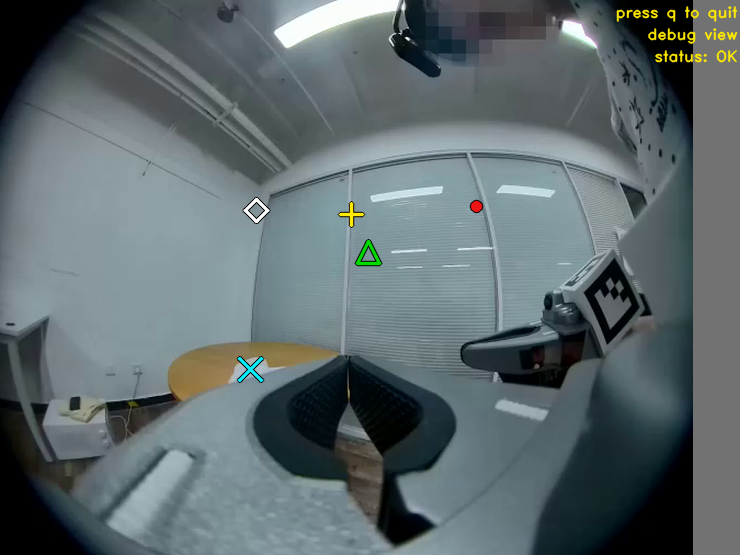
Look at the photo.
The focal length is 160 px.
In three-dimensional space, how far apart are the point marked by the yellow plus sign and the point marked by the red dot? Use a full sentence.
The 3D distance between the point marked by the yellow plus sign and the point marked by the red dot comes to 1.06 m.
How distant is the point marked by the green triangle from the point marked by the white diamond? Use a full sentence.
The 3D distance between the point marked by the white diamond and the point marked by the green triangle comes to 1.78 m.
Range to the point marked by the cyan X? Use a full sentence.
The image puts the point marked by the cyan X at a depth of 0.61 m.
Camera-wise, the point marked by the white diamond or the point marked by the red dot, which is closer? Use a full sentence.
Comparing the point marked by the white diamond and the point marked by the red dot, the smaller distance from the camera belongs to the point marked by the red dot.
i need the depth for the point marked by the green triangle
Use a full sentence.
The point marked by the green triangle has a depth from the camera of 1.33 m.
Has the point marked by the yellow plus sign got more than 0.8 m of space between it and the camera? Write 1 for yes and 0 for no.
1
